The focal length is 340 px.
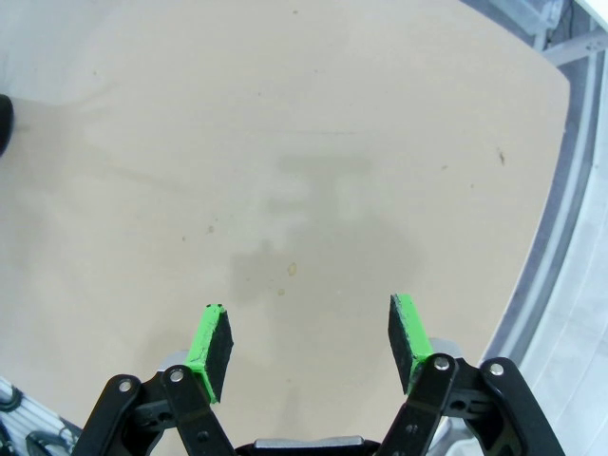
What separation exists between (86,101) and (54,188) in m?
0.090

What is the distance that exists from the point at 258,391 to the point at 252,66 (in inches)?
12.10

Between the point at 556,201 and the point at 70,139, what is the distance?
1.418 meters

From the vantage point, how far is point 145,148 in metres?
0.275

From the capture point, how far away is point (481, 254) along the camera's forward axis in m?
0.315

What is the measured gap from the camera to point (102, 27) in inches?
9.95

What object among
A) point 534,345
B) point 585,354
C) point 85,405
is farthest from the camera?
point 534,345

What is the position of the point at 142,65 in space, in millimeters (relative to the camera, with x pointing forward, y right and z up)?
(263, -148, 155)

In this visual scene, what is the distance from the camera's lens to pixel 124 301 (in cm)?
29.3

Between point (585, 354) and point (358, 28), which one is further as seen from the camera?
point (585, 354)

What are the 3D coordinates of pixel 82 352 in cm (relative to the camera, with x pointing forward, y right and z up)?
(29.7, -23.6, -12.6)

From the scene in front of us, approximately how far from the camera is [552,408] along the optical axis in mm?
812

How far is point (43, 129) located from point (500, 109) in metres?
0.461

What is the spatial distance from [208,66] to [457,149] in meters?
0.240

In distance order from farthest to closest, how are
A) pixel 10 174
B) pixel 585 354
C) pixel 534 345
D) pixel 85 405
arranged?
1. pixel 534 345
2. pixel 585 354
3. pixel 85 405
4. pixel 10 174

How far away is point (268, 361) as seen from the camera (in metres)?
0.313

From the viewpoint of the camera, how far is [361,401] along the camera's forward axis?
0.330 m

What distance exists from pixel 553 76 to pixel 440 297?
11.35 inches

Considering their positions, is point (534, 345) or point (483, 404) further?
point (534, 345)

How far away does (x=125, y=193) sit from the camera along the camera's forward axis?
10.99 inches

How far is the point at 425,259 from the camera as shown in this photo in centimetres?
31.0

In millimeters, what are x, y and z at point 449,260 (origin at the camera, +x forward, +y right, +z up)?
(313, 141, -25)

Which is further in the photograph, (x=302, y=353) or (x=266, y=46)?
(x=302, y=353)
